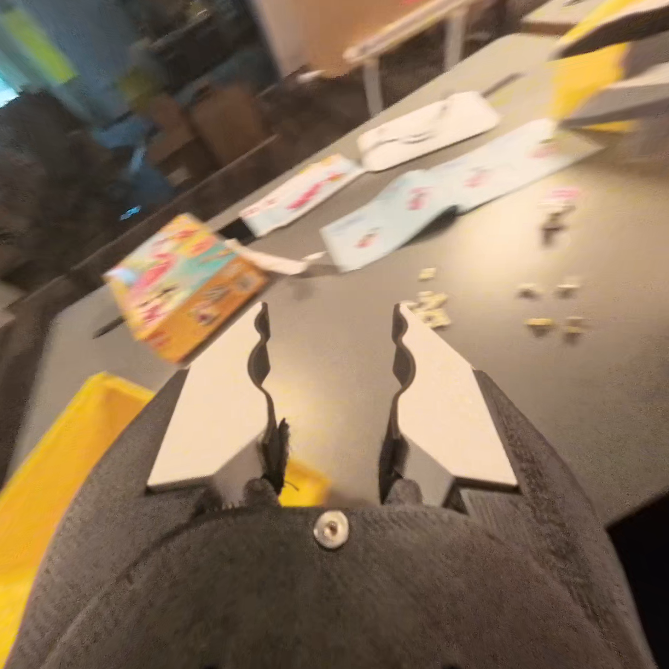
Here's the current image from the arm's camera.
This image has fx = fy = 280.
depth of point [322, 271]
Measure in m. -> 0.450
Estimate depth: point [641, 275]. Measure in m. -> 0.289
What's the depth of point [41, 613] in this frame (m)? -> 0.044
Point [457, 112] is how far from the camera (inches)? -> 21.3
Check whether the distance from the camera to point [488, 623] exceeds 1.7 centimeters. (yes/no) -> yes
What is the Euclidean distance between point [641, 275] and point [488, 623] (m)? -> 0.395
